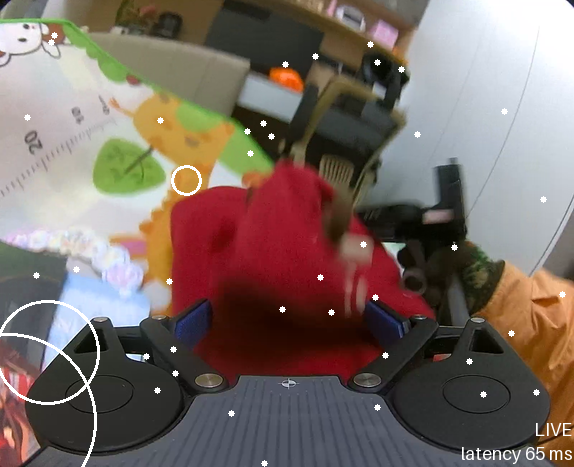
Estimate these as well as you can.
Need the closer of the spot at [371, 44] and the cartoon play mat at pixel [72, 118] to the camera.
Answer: The cartoon play mat at pixel [72, 118].
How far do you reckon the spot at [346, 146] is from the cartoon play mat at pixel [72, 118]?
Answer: About 41.7 inches.
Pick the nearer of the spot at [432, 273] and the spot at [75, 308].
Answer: The spot at [75, 308].
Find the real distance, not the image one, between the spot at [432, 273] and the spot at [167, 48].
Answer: About 53.8 inches.
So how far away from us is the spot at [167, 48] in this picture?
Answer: About 37.1 inches.
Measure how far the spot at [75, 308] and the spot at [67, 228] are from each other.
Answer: About 4.6 inches.
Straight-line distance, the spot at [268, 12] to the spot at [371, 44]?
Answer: About 28.6 inches.
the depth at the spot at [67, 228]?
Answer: About 8.9 inches.
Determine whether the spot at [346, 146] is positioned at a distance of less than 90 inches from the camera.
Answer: Yep.
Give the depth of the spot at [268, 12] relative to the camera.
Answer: About 49.0 inches.
